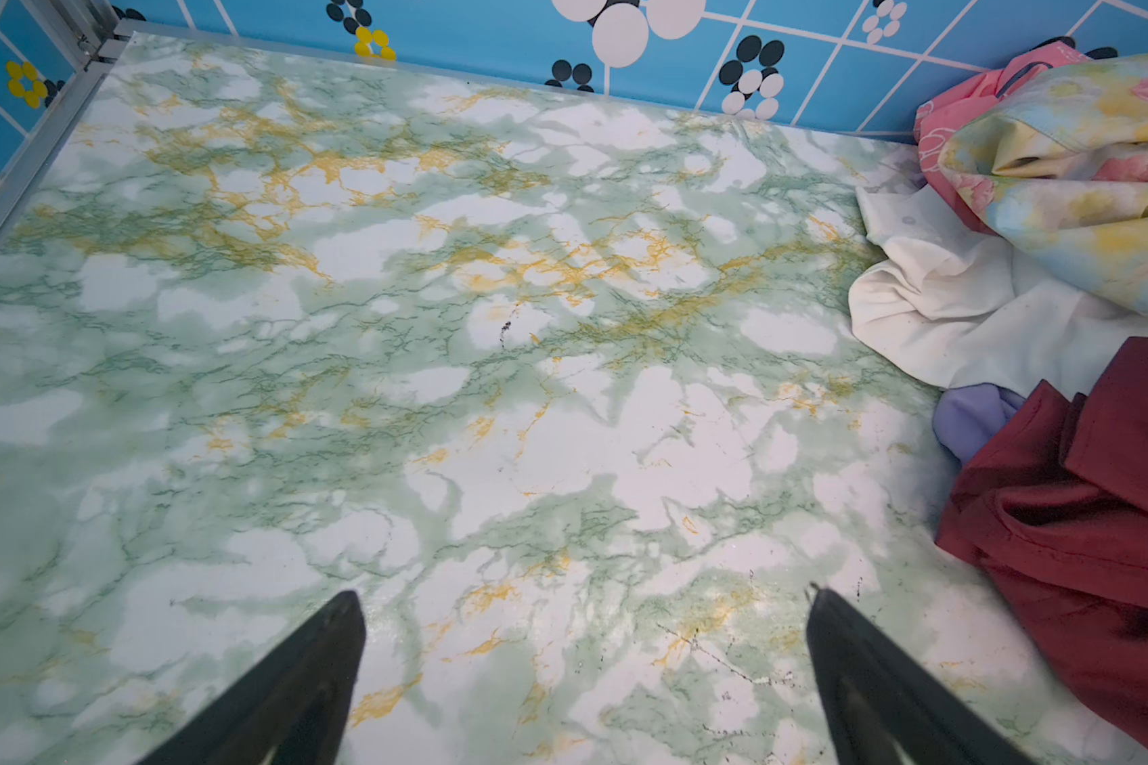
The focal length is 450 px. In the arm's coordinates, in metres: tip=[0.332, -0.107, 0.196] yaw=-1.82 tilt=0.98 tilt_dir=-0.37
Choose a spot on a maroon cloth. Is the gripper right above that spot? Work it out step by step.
Maroon cloth: pixel (1076, 504)
Spot straight below the gripper: (512, 621)
Offset right in the image: about 0.305 m
Offset up in the image: about 0.051 m
Image right, in the arm's axes = (cos(yaw), sin(yaw)) = (cos(-1.82), sin(-1.82)) = (-0.247, -0.969)
Image up, in the arm's axes = (-sin(yaw), cos(yaw)) = (0.969, -0.247)
Move = offset right * image right + offset up * image up = 0.305 * (-0.247, -0.969) + 0.051 * (0.969, -0.247) = (-0.026, -0.308) m
Goal = tip + move = (0.332, -0.107) + (-0.026, -0.308) = (0.306, -0.415) m
Length of the move = sqrt((-0.026)^2 + (-0.308)^2) = 0.309 m
Lined up (within 0.02 m)? 0.309 >= 0.02, so no
